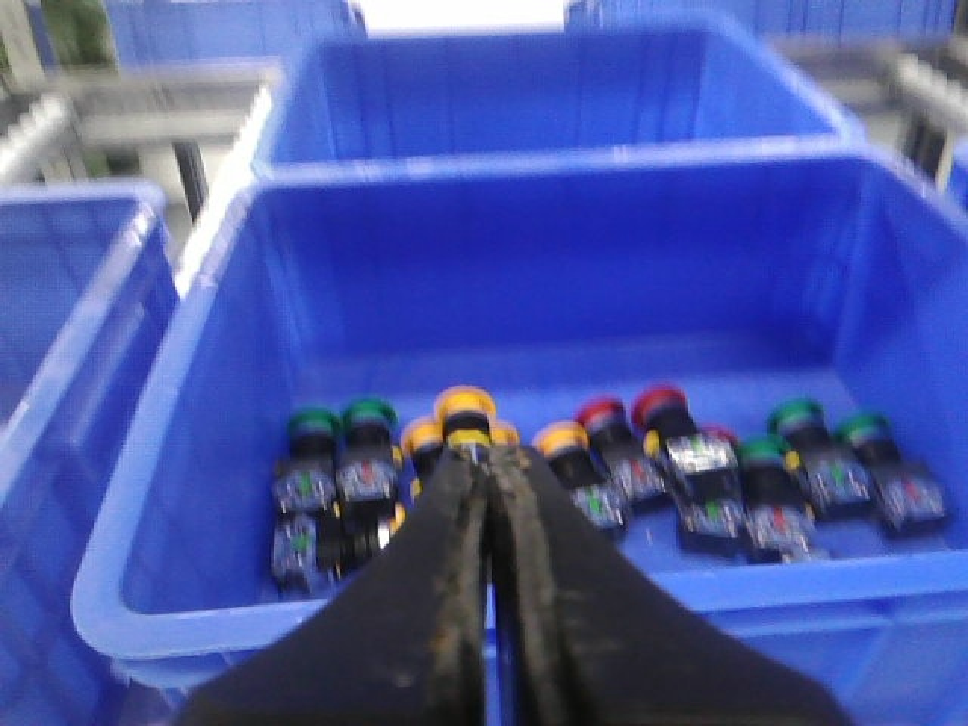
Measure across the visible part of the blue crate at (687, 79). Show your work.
True size ~ 42.6 cm
Edges: (273, 110), (800, 75)
Size in pixels = sqrt((800 - 273)**2 + (110 - 75)**2) = 528 px
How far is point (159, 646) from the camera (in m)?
0.236
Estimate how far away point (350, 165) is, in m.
0.817
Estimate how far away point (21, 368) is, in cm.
55.1
